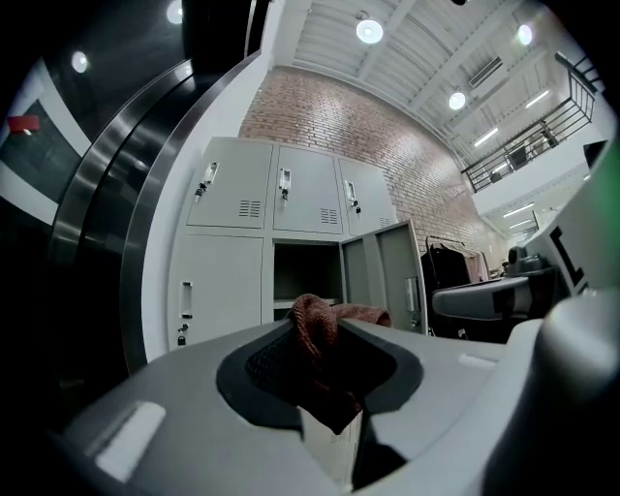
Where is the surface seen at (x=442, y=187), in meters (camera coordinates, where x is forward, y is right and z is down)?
(2.112, 2.470, -1.103)

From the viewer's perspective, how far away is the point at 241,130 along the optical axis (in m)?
1.06

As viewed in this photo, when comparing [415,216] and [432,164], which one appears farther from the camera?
[432,164]

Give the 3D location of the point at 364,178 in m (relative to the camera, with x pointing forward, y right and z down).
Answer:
(0.696, 0.275, -0.348)

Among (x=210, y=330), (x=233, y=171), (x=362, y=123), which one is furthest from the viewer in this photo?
(x=362, y=123)

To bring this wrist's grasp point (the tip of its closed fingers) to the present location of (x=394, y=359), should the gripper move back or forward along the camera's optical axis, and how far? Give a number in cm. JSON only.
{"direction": "back", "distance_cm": 6.1}

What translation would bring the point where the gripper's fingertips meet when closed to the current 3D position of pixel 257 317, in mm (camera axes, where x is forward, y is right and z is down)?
(278, -168, 157)

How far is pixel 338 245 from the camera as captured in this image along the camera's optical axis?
0.55 m

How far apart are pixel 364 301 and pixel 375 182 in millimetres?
618

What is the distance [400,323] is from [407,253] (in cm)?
19.4

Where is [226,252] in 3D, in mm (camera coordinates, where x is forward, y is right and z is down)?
(410, -262, 21)

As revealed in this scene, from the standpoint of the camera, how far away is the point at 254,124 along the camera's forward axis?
3.692ft

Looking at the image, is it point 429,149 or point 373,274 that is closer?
point 373,274

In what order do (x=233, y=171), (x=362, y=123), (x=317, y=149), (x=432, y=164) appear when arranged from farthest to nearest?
(x=432, y=164), (x=362, y=123), (x=317, y=149), (x=233, y=171)

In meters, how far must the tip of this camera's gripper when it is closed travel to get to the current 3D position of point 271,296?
0.35

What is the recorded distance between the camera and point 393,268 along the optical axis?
38.7cm

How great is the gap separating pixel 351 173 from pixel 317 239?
41.1 cm

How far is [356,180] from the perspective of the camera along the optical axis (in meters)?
0.67

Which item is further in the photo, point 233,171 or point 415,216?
point 415,216

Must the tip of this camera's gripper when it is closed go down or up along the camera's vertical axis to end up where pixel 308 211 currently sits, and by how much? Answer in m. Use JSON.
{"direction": "up", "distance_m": 0.180}

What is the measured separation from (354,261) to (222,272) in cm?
42.7

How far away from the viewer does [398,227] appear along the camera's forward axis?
1.258ft

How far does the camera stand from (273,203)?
502mm

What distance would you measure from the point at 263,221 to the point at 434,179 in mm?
3091

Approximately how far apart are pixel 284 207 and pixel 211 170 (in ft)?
1.08

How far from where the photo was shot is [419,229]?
1.49 m

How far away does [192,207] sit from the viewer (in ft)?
1.33
